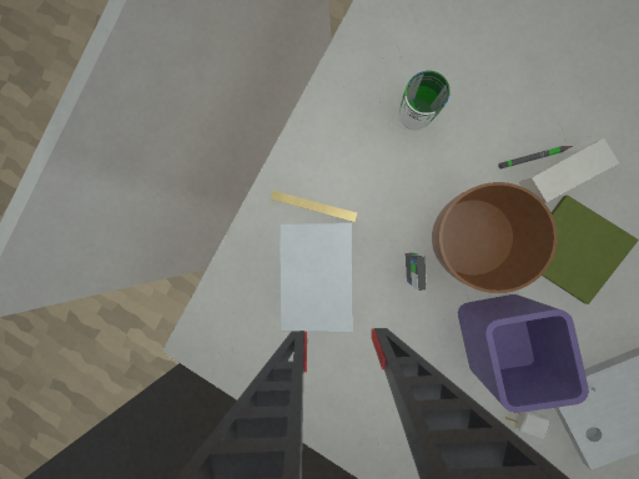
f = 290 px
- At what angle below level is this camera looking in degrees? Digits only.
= 84
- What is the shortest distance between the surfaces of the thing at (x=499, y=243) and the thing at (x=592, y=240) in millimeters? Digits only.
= 9
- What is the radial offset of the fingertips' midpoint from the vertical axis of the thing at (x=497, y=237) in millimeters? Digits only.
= 186
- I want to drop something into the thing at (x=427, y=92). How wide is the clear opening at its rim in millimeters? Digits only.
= 52
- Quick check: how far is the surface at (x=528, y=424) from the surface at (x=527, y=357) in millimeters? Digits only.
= 90
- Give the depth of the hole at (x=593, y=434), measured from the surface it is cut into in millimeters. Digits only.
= 9
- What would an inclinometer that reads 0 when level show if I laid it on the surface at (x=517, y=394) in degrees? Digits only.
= 90
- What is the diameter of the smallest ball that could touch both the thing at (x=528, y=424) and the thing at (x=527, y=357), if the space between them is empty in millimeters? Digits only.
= 48
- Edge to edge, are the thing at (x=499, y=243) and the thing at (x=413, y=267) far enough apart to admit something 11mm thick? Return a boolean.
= True
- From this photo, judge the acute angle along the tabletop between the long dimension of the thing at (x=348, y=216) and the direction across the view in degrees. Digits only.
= 16
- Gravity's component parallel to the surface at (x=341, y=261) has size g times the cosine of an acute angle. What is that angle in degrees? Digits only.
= 90
